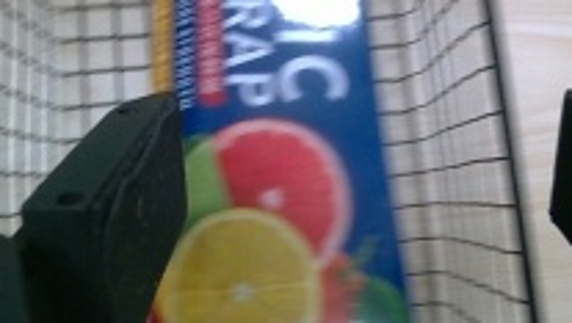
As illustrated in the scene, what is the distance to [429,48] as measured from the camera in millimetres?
244

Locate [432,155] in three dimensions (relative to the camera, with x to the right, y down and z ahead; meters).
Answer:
(0.059, -0.002, 0.241)

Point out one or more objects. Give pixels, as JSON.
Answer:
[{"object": "box", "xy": [280, 40]}]

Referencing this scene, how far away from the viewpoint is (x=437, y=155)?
241 millimetres

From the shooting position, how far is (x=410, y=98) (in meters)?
0.24

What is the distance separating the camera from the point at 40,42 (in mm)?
236

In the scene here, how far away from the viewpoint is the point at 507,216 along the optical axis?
0.24 metres

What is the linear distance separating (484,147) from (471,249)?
41mm

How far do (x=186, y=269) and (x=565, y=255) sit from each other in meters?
0.18

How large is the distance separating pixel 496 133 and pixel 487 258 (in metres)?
0.05

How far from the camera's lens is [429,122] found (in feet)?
0.79

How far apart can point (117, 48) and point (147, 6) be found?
0.02 m

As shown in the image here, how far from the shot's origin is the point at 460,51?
0.800 ft

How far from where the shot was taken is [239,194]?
13.0 cm

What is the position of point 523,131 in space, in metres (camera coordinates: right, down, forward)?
(0.099, -0.013, 0.245)
